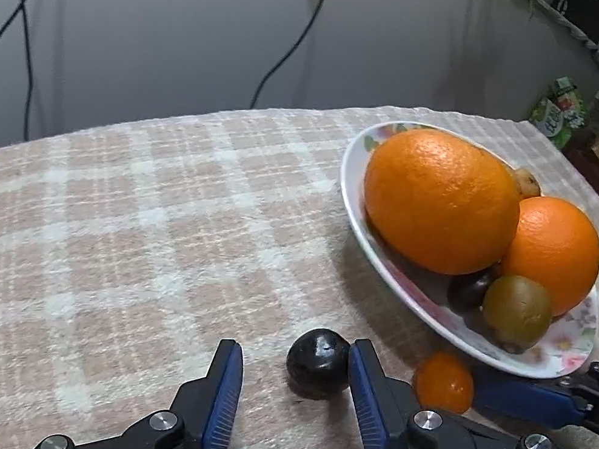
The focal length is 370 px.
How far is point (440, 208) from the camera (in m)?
0.128
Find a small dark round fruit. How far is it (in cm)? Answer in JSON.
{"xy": [318, 355], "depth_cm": 12.5}
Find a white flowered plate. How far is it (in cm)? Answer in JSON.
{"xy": [564, 348], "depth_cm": 14.8}
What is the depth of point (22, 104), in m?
0.271
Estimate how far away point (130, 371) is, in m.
0.121
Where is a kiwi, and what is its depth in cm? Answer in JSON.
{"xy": [516, 306], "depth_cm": 13.4}
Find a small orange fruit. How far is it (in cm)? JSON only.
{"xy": [442, 383], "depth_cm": 13.3}
